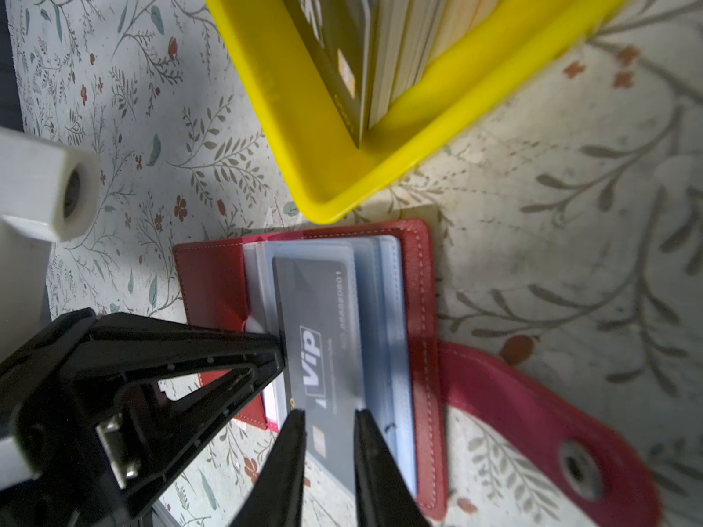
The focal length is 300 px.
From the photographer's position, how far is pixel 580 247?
84 mm

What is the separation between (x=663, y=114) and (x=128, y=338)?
7.18 inches

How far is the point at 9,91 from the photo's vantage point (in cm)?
43.1

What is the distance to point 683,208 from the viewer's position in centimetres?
7.3

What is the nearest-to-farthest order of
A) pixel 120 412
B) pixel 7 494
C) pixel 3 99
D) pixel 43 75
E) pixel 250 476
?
pixel 7 494, pixel 120 412, pixel 250 476, pixel 43 75, pixel 3 99

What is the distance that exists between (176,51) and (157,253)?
0.435 ft

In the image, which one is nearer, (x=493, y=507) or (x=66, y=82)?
(x=493, y=507)

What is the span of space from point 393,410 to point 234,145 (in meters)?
0.143

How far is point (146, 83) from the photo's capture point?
19.8 cm

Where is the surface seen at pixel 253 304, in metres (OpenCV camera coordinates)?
(-0.051, 0.019, 0.148)

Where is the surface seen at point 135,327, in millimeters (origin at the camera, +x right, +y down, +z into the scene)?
(-92, 26, 121)

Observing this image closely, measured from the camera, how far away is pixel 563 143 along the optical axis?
8.3cm

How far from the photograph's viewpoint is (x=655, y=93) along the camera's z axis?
7.3cm

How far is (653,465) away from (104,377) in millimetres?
167

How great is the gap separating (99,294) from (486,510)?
1.262 ft

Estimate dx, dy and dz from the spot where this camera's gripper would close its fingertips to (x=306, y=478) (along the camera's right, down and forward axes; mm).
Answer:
(-19, 58, 63)

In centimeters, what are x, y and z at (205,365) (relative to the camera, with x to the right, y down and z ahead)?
(-6.1, 4.0, 12.1)

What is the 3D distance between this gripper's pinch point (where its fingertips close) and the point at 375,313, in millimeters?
37

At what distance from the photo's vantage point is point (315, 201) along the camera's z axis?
0.081 meters

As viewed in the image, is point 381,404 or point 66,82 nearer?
point 381,404

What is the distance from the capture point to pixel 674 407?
0.079 m

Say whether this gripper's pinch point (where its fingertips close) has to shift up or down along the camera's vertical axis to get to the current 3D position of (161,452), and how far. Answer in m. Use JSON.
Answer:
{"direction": "down", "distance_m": 0.021}

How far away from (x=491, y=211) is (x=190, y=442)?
0.458ft

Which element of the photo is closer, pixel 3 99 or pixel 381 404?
pixel 381 404

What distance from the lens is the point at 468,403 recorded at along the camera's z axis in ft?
0.346

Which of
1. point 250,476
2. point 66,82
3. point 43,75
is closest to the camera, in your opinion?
point 250,476

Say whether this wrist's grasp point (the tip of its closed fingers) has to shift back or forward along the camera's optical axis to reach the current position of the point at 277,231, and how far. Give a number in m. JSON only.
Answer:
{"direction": "forward", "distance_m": 0.051}
